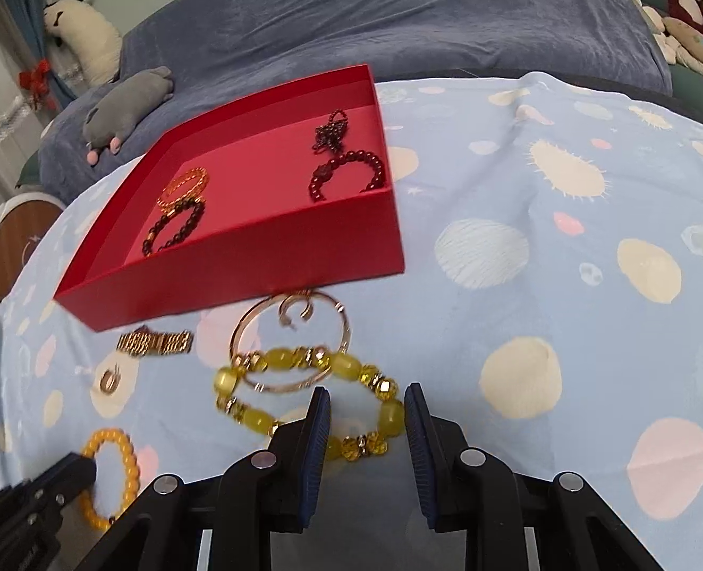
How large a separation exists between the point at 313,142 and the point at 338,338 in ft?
0.672

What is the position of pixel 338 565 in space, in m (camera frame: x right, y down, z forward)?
(-0.006, 0.099, 0.086)

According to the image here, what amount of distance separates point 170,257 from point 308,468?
0.120m

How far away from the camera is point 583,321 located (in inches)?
4.70

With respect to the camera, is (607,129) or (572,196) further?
(607,129)

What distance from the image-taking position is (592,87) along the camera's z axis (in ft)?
0.961

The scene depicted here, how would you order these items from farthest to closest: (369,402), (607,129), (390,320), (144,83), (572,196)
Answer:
(144,83) > (607,129) > (572,196) > (390,320) > (369,402)

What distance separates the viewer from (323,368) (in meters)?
0.139

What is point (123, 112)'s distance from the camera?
2.761 ft

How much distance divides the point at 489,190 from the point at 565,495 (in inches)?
6.67

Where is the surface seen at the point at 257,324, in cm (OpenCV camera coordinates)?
(-4.8, 2.0, 16.4)

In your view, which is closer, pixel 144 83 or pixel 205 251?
pixel 205 251

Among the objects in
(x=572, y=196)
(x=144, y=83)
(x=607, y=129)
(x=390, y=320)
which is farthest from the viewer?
(x=144, y=83)

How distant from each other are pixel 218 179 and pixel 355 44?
2.507ft

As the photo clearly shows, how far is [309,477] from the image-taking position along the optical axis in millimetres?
76

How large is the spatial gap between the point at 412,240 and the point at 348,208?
55 mm

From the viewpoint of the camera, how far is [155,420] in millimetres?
143

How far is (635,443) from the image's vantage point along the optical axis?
8.1cm

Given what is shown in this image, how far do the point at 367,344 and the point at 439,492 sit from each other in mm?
81

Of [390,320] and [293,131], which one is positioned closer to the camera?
[390,320]

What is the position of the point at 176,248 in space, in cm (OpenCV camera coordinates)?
(-8.3, -1.9, 14.0)

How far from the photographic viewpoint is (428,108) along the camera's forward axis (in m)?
0.285

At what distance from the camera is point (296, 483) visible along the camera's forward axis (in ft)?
0.229
